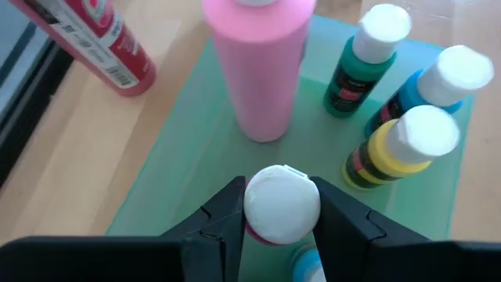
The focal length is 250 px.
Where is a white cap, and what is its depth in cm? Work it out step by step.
Position in the image: (385, 23)
Endpoints: (361, 18), (396, 45)
Apparent size = sqrt((396 - 361)**2 + (45 - 18)**2) = 44 px
Physical size ~ 2.5 cm
Distance from the camera = focal length * physical size / apparent size = 250 * 2.5 / 44 = 14.2 cm
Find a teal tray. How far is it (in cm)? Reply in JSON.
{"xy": [202, 153], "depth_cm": 23.2}
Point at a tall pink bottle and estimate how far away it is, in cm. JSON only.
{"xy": [260, 27], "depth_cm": 10.2}
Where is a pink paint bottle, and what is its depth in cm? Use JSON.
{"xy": [82, 23], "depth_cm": 16.9}
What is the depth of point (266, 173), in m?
0.09
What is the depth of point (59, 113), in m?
0.25
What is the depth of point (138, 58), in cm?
22.5
